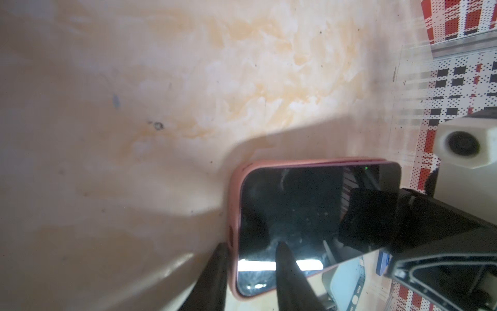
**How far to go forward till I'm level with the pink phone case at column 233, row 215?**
About 6 mm

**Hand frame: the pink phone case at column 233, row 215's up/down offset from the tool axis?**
Up 21 mm

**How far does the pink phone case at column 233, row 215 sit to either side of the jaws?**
Left 9 mm

